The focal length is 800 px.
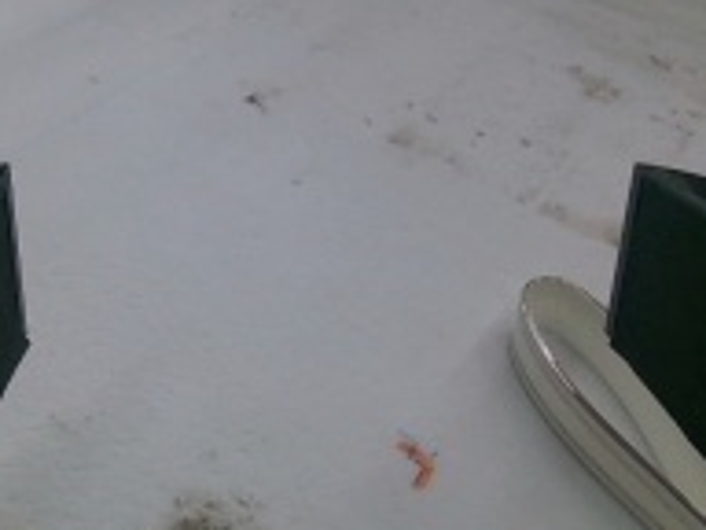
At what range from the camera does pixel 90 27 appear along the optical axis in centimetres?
29.0

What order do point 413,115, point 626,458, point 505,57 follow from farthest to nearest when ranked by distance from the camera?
1. point 505,57
2. point 413,115
3. point 626,458

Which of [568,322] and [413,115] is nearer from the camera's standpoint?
[568,322]

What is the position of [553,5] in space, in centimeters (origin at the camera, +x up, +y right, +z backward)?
(10.3, 7.9, -32.2)

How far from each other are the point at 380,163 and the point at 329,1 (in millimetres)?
104

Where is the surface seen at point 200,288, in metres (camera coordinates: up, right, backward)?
(-0.006, -0.040, -0.204)

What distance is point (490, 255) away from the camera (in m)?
0.22

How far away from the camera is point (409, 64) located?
0.937 ft

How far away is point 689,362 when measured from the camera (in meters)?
0.10

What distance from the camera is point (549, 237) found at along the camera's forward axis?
22.8 cm

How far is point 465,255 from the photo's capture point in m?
0.22

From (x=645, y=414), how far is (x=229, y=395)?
9.1 centimetres

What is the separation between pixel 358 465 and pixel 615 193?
0.12 meters

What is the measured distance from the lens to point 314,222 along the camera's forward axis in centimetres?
22.4

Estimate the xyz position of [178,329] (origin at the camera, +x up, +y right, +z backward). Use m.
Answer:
(-0.016, -0.043, -0.195)

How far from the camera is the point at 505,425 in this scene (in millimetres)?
185

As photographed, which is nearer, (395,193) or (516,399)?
(516,399)

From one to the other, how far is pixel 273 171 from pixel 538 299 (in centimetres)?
8.8

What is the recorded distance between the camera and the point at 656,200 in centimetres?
10.5

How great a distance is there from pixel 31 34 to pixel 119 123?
0.230ft

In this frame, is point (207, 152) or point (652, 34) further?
point (652, 34)

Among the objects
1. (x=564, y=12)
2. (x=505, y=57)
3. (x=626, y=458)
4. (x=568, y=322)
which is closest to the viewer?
(x=626, y=458)

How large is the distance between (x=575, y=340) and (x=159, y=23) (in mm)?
194
